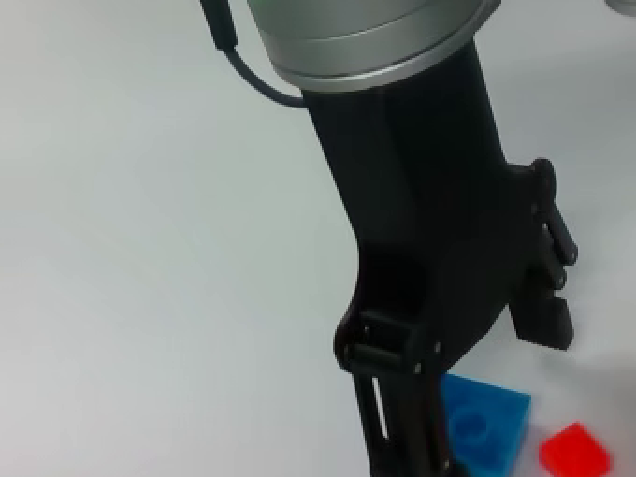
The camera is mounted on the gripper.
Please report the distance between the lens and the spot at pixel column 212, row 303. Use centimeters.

Along the camera's viewing axis, the spot at pixel column 212, row 303 is 43.6 centimeters out.

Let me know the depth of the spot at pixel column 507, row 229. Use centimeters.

The spot at pixel column 507, row 229 lies at roughly 31.3 centimeters from the camera.

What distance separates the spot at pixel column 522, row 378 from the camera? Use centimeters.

Relative to the camera, the spot at pixel column 522, row 378 sits at a depth of 38.9 centimeters.

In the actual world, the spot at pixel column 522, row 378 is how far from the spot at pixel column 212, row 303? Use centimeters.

The segment joining the spot at pixel column 522, row 378 and the spot at pixel column 212, row 303 has a length of 12.1 centimeters.

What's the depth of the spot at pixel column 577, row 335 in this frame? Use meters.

From the lens, the spot at pixel column 577, row 335 is about 0.397 meters away.

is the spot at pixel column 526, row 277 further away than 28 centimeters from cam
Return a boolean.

true

